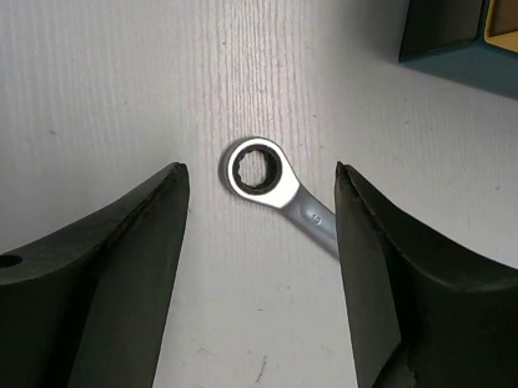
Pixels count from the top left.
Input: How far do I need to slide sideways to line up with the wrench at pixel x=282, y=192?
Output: Right by 0.3in.
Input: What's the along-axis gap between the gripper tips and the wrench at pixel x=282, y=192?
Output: 2.5in.
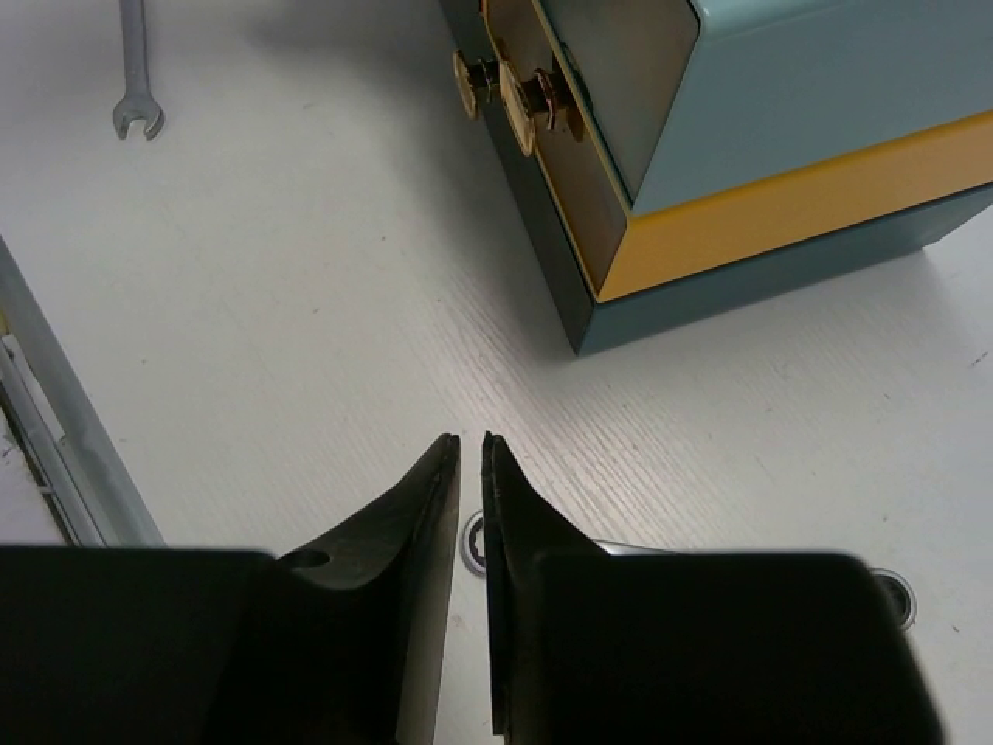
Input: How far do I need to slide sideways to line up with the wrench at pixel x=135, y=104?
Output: Left by 9.1in.
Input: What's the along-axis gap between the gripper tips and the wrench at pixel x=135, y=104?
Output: 11.9in.
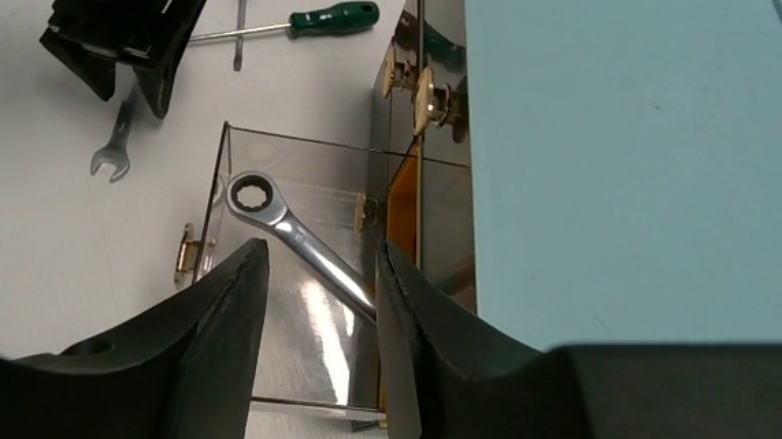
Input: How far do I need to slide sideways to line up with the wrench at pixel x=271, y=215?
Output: Left by 1.7in.
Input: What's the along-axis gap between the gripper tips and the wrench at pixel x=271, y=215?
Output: 5.4in.
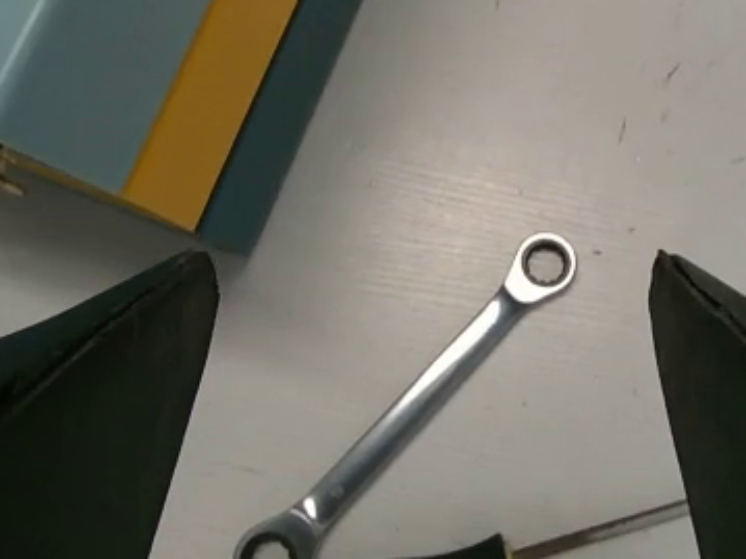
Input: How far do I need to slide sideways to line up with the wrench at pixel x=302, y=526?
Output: Left by 2.9in.
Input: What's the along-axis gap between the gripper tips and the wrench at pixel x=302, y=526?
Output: 1.5in.
